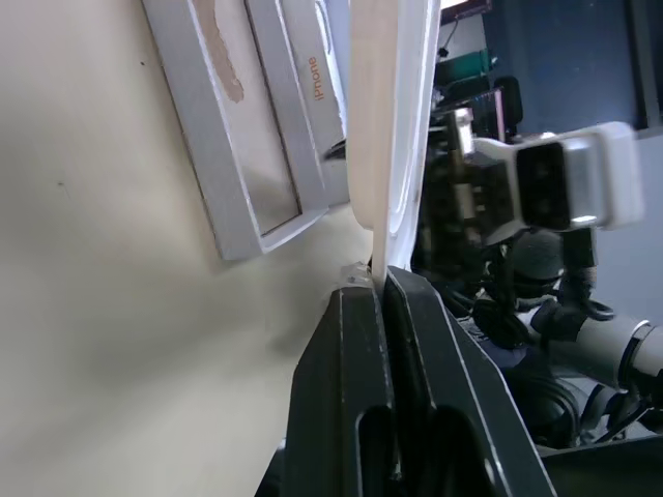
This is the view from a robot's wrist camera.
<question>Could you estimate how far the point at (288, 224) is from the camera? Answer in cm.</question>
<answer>24.2 centimeters</answer>
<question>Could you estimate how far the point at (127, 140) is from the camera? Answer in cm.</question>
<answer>14.9 centimeters</answer>
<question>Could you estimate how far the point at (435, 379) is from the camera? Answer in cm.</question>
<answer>6.0 centimeters</answer>
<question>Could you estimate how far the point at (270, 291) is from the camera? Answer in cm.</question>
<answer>22.1 centimeters</answer>
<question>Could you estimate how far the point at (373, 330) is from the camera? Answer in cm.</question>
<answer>6.8 centimeters</answer>
